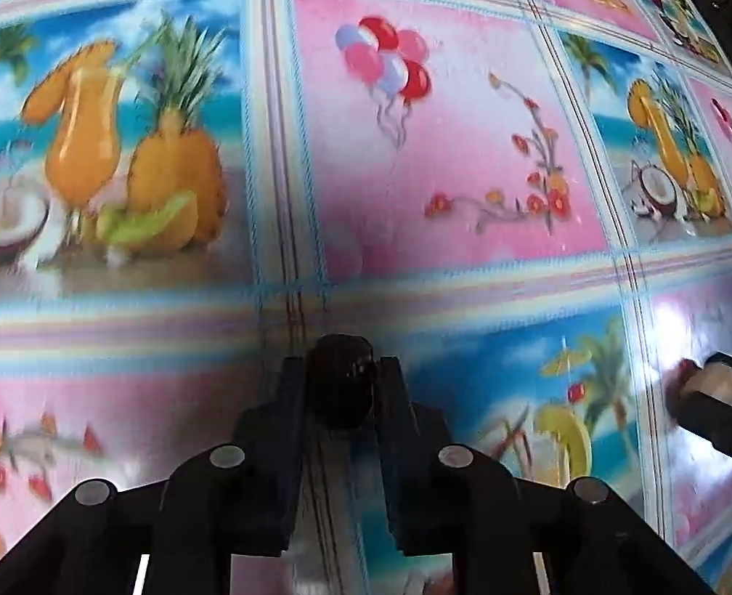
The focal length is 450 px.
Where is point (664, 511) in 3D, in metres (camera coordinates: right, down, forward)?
(0.140, 0.103, 0.158)

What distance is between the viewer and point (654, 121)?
8.30 inches

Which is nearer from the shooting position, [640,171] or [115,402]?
[115,402]

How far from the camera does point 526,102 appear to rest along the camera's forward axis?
17.9 cm

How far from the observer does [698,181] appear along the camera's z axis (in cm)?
21.3

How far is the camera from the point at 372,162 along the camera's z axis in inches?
5.96

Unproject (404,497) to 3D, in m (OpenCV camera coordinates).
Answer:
(0.006, 0.033, 0.068)

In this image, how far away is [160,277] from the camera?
0.411 feet

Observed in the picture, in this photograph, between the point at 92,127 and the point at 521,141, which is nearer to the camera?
the point at 92,127

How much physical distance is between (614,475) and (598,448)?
17mm

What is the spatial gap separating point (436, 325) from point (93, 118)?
140mm

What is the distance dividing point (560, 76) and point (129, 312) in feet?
0.72

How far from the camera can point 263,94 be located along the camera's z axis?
14.6cm

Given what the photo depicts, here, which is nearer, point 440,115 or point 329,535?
point 329,535

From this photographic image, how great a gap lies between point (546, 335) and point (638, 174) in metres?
0.11

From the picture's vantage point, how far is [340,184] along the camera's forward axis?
14.6cm

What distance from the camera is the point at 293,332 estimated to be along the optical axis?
13.3cm
